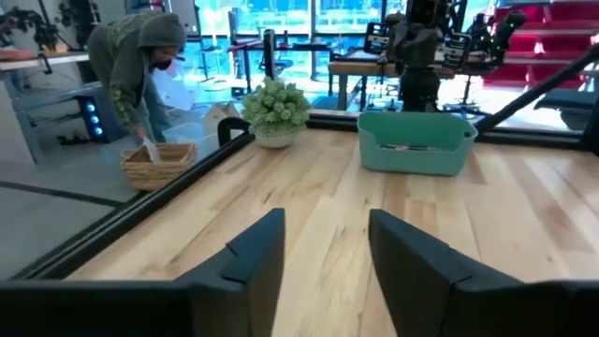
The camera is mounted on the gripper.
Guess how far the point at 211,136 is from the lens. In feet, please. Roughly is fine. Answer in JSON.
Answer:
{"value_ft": 8}
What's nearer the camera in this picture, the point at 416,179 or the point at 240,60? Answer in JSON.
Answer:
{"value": "point at 416,179"}
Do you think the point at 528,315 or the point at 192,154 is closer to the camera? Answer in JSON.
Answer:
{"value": "point at 528,315"}
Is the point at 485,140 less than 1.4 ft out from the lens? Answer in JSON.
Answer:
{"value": false}
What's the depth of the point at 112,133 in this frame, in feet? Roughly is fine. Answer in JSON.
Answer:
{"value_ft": 10}
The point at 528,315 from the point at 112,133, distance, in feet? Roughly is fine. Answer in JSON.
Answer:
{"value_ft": 12}
